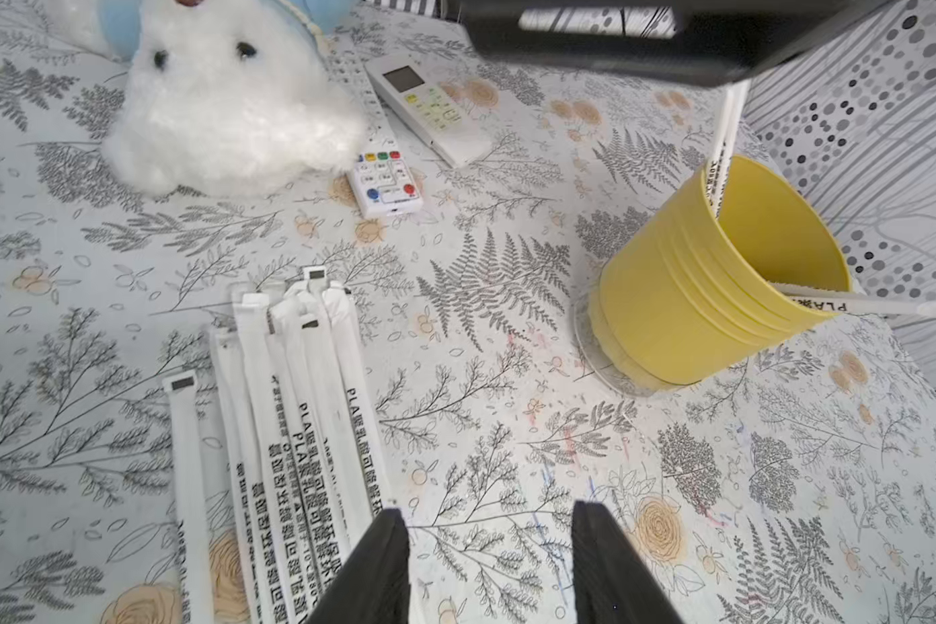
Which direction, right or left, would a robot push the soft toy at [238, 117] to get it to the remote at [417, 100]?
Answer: right
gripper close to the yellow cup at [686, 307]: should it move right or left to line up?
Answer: right
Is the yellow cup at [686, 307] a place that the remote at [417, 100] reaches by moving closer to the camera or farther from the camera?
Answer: closer
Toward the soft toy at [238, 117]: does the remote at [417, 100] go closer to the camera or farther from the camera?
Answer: closer
